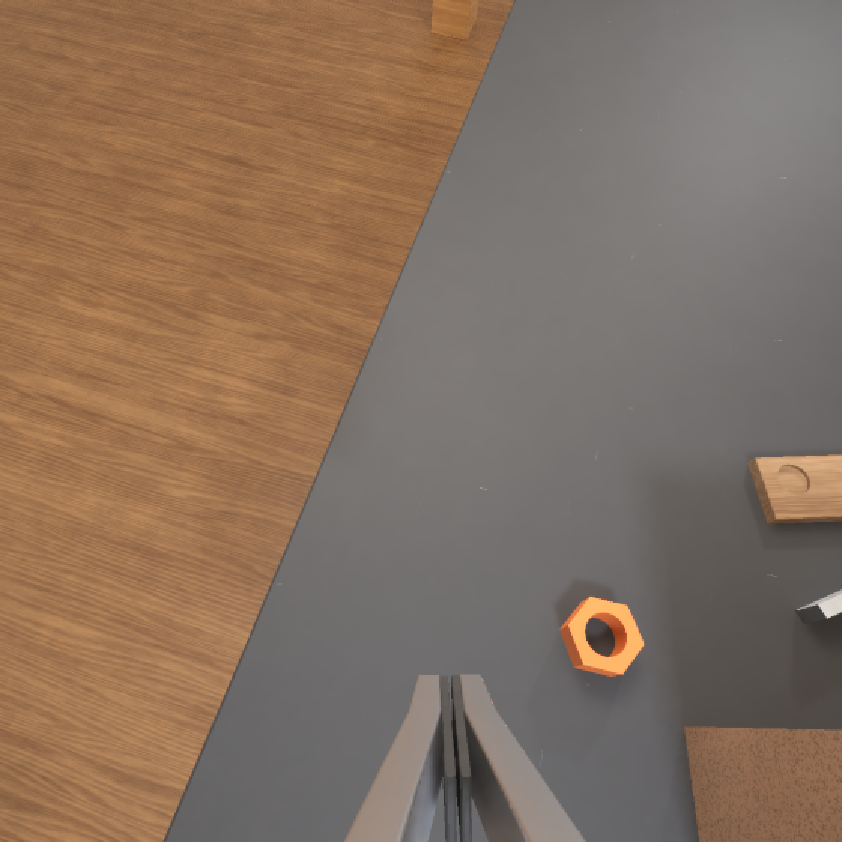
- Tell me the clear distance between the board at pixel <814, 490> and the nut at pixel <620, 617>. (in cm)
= 13
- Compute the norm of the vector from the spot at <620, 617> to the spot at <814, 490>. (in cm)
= 17
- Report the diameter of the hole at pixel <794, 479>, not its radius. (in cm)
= 2
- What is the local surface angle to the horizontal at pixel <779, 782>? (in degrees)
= 90
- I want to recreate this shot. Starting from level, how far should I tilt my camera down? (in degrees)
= 63
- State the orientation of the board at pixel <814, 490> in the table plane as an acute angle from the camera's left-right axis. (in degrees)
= 3
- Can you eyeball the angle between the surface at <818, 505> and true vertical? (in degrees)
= 90
